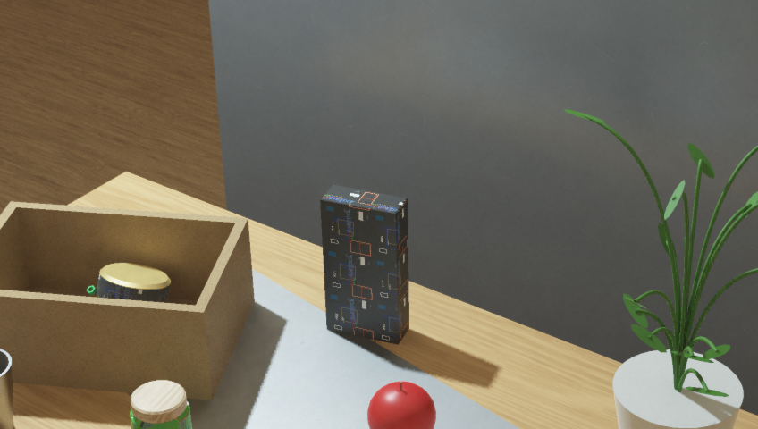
> Any idea how far the can @ (133, 282) is from the spot at (635, 382)?
[A] 2.0 ft
[B] 9.6 ft
[C] 3.4 ft
[D] 5.7 ft
[A] 2.0 ft
> In terms of depth, which comes first from the camera: the can @ (133, 282) or the jar @ (160, 407)?
[A] the jar
[B] the can
[A] the jar
> The box @ (366, 263) and the jar @ (160, 407): distance?
[A] 0.6 ft
[B] 1.1 ft
[C] 0.4 ft
[B] 1.1 ft
